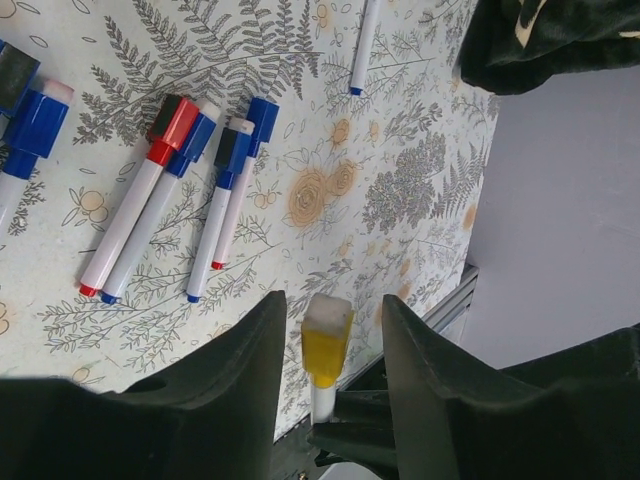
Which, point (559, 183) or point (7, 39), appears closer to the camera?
point (7, 39)

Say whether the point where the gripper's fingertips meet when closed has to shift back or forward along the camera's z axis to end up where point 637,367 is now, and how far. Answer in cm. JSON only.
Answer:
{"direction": "back", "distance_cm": 3.1}

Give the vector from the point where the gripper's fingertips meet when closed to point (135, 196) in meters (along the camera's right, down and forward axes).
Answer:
(-0.094, -0.041, 0.062)

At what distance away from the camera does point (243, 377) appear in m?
0.078

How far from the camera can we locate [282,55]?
259mm

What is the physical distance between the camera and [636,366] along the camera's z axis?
11.8cm

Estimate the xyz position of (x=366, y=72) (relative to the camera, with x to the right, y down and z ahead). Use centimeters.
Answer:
(3.4, -12.1, 31.1)

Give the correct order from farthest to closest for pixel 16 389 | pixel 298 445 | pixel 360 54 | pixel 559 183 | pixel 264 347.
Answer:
pixel 559 183 → pixel 298 445 → pixel 360 54 → pixel 264 347 → pixel 16 389

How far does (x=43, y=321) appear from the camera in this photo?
205 mm

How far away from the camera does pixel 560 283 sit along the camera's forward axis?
0.643 metres

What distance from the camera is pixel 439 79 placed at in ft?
1.358

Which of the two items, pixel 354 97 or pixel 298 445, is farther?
pixel 298 445

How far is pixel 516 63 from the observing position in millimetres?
456

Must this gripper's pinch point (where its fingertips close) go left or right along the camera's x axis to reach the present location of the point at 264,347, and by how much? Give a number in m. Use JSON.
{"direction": "left", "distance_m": 0.018}

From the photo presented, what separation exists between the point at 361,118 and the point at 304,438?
0.319 metres

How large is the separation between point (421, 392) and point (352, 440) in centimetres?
10.1

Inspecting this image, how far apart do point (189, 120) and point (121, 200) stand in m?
0.051

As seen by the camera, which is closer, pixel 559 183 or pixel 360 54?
pixel 360 54

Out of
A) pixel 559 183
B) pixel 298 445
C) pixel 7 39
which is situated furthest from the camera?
pixel 559 183

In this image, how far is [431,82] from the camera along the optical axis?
405 mm

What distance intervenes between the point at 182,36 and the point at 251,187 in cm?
9.5

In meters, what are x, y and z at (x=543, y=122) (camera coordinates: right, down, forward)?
(0.315, -0.165, 0.588)

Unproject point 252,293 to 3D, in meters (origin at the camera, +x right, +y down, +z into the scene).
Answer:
(-0.048, 0.038, 0.310)

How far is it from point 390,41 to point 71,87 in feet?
0.797

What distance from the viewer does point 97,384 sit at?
9.38 inches

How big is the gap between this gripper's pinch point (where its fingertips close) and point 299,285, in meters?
0.204

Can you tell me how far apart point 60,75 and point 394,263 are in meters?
0.359
